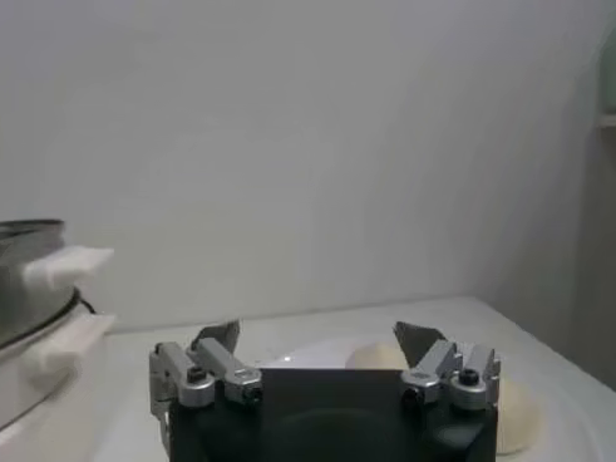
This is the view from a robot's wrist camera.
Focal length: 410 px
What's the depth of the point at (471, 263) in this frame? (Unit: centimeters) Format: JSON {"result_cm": 71.0}
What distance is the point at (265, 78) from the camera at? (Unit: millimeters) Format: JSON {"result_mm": 606}
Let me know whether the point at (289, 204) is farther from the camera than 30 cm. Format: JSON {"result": true}
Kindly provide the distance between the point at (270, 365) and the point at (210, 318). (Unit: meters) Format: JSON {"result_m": 0.183}
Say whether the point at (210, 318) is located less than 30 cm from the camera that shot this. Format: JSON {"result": false}
